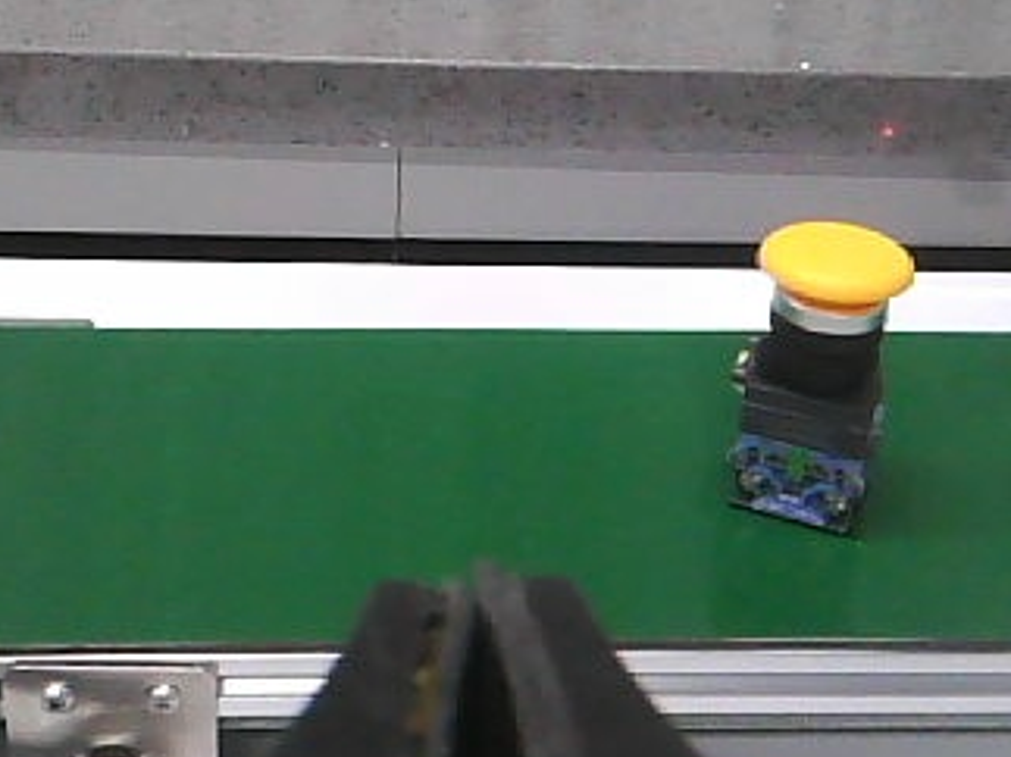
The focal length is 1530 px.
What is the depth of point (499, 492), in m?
0.416
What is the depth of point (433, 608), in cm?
11.0
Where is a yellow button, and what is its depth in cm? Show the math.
Pixel: (831, 264)
Edge pixels: (762, 267), (912, 267)
Apparent size = 912 - 762 = 150 px
Actual size: about 3.8 cm
Distance from the camera = focal length * actual size / apparent size = 1530 * 3.8 / 150 = 38.8 cm
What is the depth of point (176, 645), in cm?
36.0
